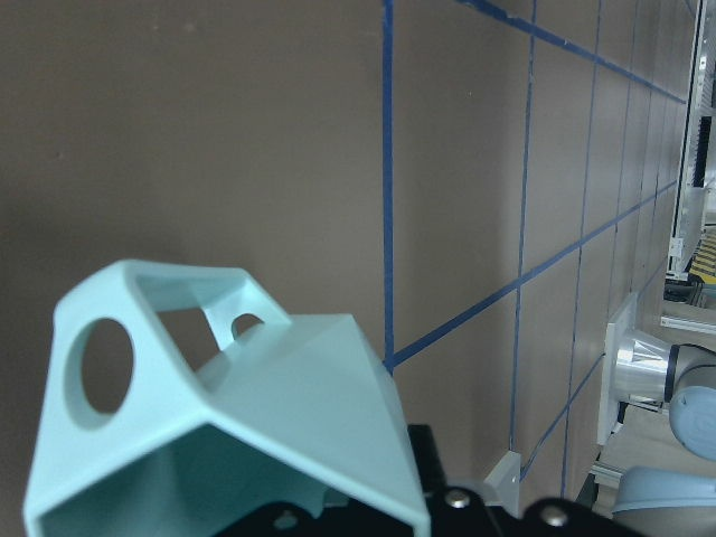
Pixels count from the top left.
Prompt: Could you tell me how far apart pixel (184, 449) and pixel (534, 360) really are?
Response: About 20.6in, straight-line.

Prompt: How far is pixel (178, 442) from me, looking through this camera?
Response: 6.2in, roughly.

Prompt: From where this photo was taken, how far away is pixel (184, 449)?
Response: 6.2in, roughly.

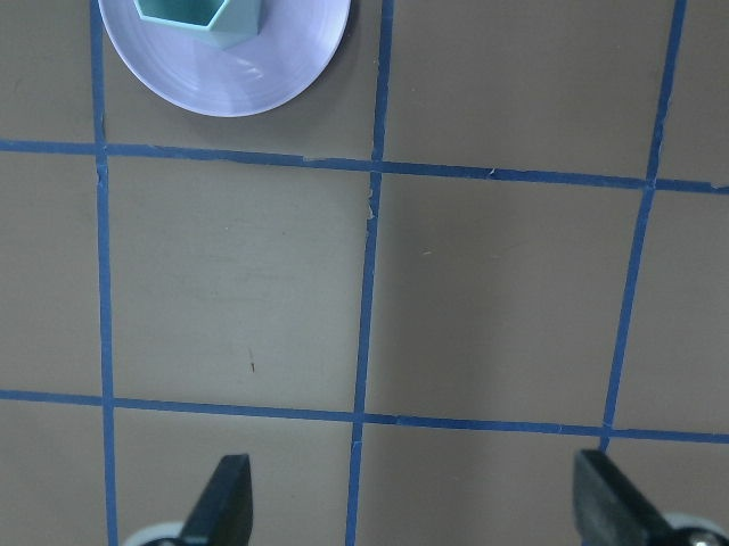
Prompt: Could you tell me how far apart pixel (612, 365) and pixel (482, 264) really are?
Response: About 6.3in, straight-line.

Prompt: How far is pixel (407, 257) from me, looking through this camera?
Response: 19.0in, roughly.

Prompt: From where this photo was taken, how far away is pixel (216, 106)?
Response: 17.2in, roughly.

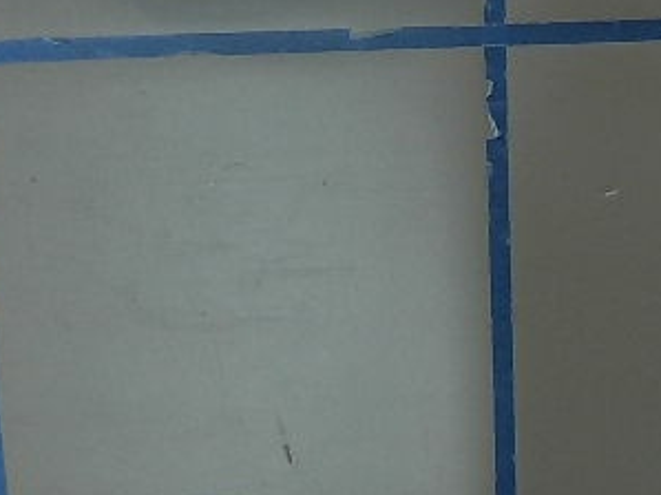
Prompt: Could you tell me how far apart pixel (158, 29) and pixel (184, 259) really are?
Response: About 4.2in, straight-line.

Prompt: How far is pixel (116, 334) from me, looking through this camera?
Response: 19.8in, roughly.

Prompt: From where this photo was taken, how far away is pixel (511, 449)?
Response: 19.6in, roughly.

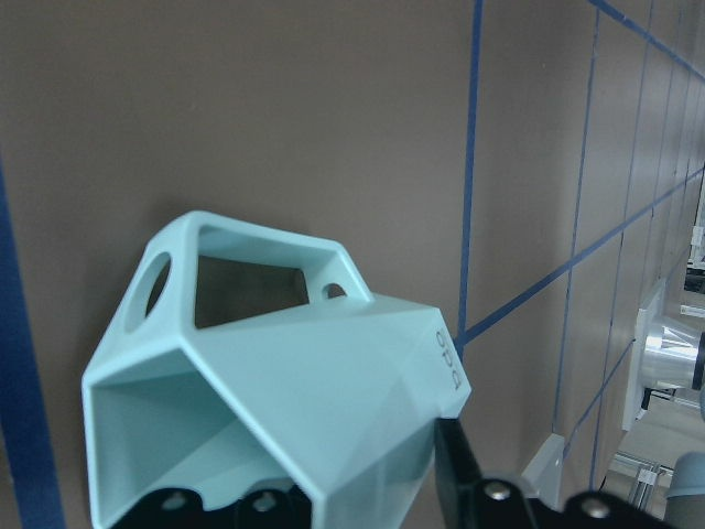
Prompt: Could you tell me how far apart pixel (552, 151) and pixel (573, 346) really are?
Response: About 10.2in, straight-line.

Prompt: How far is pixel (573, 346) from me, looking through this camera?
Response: 22.8in, roughly.

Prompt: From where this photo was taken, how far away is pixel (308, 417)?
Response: 4.4in, roughly.

